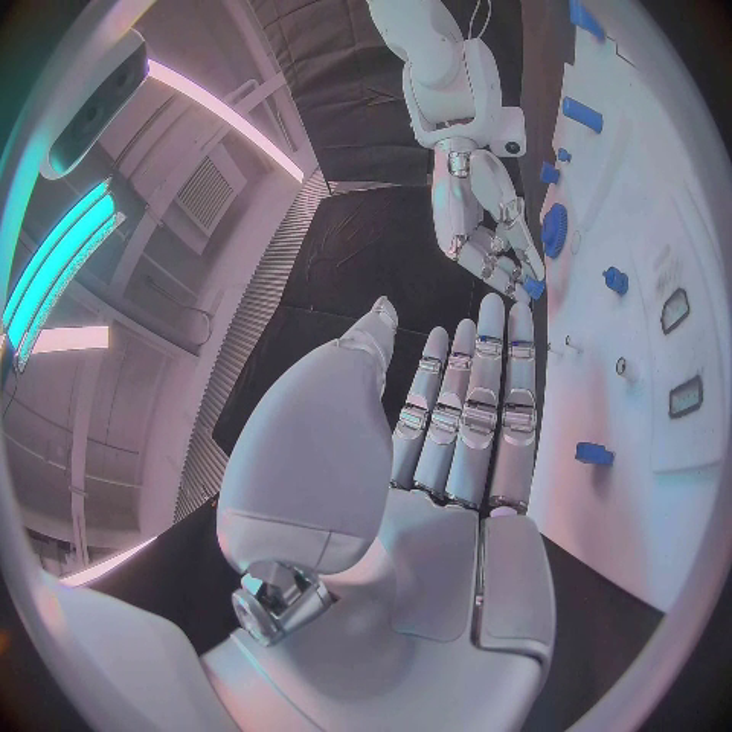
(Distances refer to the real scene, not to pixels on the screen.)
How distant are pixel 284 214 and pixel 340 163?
86.2 centimetres

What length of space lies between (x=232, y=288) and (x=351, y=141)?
1.272m

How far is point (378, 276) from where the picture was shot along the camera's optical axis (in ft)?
3.023

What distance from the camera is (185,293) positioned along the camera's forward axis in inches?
51.91

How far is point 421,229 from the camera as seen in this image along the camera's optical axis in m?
0.900

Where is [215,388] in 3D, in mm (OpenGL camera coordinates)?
(-1073, -116, -1223)

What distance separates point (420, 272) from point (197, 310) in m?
1.714

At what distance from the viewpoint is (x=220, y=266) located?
1.459 meters

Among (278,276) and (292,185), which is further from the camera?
(292,185)

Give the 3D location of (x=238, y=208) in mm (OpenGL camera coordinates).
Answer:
(-1272, 1249, -1573)

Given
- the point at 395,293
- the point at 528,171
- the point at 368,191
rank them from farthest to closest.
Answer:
1. the point at 368,191
2. the point at 395,293
3. the point at 528,171

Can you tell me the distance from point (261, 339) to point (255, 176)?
168.7 cm

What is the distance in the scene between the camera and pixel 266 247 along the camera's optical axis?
5.195 feet

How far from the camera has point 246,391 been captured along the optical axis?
1.042 meters

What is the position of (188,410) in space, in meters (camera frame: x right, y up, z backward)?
(-1.368, -0.265, -1.211)

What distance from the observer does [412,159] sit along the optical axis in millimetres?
932

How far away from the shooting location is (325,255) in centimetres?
110.9

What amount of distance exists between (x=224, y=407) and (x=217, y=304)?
818 mm

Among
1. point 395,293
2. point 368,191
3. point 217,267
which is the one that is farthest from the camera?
point 217,267

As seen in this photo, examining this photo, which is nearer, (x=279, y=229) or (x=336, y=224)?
(x=336, y=224)

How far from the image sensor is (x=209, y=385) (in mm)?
1265

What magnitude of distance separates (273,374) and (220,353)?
708 millimetres

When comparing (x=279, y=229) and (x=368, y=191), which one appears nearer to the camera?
(x=368, y=191)
